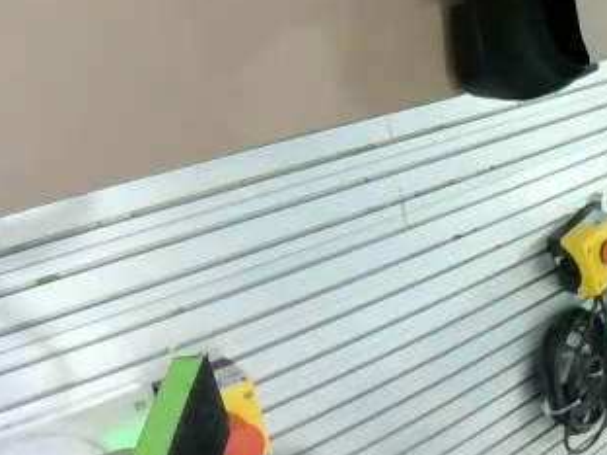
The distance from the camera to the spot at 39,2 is 383 millimetres.
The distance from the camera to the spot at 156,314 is 597 millimetres.
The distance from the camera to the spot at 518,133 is 766 millimetres.
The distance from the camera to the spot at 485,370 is 794 millimetres.
